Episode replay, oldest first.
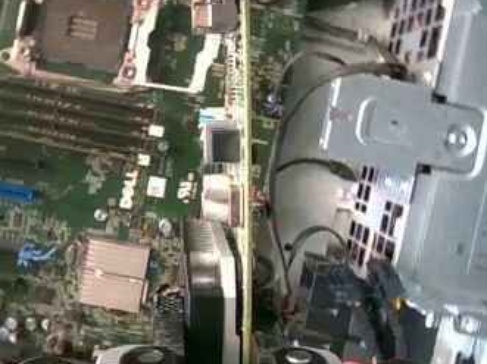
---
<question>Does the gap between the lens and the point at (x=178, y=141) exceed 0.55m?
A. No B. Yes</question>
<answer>A</answer>
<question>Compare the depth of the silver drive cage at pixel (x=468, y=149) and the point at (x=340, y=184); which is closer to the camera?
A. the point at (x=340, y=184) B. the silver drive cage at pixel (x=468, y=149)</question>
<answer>B</answer>
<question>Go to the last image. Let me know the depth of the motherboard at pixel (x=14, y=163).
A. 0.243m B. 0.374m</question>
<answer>B</answer>
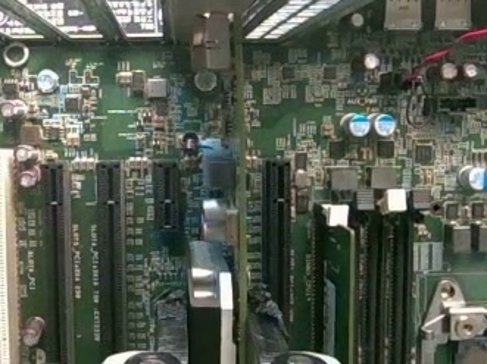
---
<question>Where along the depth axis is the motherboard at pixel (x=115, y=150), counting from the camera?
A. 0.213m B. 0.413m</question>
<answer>A</answer>
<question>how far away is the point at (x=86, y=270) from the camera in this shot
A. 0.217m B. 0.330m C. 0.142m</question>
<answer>A</answer>
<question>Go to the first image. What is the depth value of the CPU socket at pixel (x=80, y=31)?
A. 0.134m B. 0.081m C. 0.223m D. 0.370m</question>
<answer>D</answer>
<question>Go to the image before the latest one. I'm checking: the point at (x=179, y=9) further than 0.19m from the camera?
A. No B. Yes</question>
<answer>B</answer>
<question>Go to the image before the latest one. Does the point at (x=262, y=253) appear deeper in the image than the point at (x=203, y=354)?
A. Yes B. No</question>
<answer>A</answer>
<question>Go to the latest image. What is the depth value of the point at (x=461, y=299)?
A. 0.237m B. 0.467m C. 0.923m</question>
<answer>A</answer>
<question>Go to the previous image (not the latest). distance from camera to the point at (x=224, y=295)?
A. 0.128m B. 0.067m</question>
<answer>A</answer>
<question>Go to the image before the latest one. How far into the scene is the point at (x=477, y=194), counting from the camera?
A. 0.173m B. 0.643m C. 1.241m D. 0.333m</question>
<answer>D</answer>
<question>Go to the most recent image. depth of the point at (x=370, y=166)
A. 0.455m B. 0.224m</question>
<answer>B</answer>
